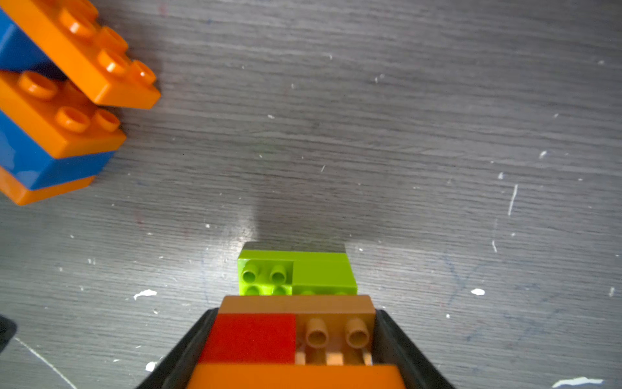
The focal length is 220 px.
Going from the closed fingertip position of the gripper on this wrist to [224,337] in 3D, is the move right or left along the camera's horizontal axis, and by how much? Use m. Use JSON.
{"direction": "left", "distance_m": 0.027}

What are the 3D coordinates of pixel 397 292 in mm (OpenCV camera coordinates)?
(58, 55, 133)

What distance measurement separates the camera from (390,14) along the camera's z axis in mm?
94

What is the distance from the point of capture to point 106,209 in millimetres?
126

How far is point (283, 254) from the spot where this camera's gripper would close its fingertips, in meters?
0.031

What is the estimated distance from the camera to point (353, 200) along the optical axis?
0.388 feet

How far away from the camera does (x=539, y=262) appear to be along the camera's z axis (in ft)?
0.406

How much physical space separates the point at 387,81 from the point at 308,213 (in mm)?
72

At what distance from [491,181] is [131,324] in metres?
0.235

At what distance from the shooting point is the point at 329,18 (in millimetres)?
96

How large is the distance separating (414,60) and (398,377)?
11.4 cm

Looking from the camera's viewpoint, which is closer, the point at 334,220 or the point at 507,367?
the point at 334,220

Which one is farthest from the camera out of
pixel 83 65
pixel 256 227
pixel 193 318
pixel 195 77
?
pixel 193 318

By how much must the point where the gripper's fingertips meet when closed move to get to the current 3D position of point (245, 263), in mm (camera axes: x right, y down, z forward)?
(-30, -19, 15)

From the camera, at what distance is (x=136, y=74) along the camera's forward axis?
0.089 metres

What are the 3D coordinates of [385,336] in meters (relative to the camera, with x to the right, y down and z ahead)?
(0.028, 0.045, 0.075)

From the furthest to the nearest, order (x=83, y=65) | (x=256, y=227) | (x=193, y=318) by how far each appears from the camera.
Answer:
(x=193, y=318), (x=256, y=227), (x=83, y=65)

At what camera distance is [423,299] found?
0.134 m

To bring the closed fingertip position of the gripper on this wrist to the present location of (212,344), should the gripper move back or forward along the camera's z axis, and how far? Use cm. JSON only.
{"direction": "back", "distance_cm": 2.1}

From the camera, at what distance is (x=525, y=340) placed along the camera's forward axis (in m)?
0.139

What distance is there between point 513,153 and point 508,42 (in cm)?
4.7

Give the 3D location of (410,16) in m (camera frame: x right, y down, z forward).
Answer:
(0.047, -0.072, 0.094)

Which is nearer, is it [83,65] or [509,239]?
[83,65]

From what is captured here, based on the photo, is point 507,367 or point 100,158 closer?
point 100,158

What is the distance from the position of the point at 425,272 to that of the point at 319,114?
0.343ft

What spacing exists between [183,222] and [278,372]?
0.096 metres

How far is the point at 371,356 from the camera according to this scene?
3.31 inches
